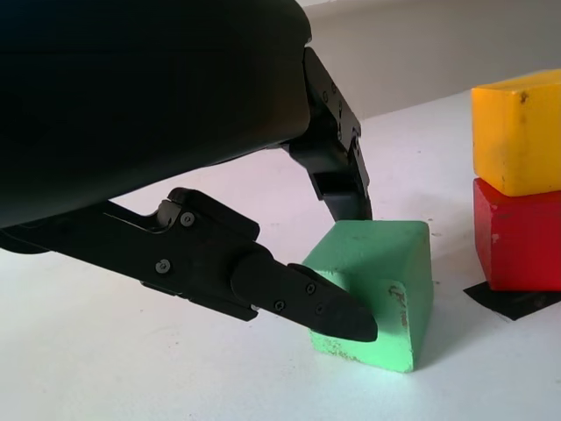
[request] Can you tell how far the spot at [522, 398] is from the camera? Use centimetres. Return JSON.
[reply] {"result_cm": 12.5}
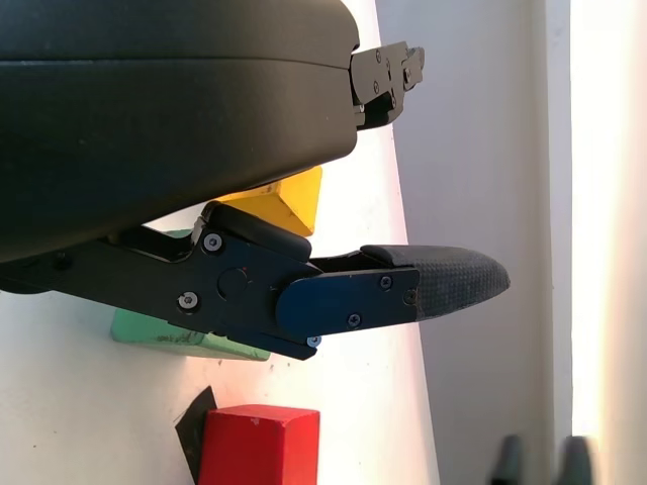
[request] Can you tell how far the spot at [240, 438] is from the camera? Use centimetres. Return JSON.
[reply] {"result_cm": 18.8}
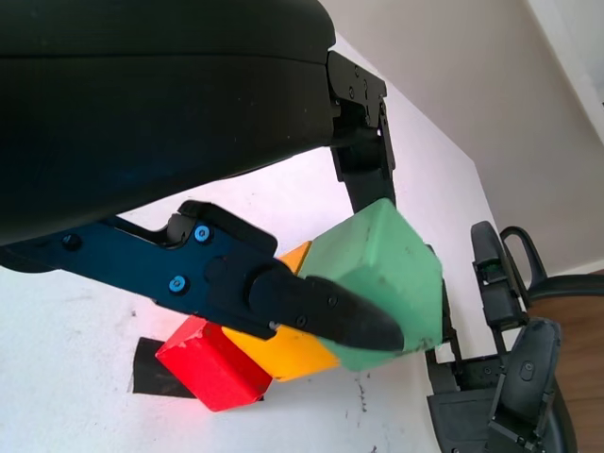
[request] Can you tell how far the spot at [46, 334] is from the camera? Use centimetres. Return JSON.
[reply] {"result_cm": 16.8}
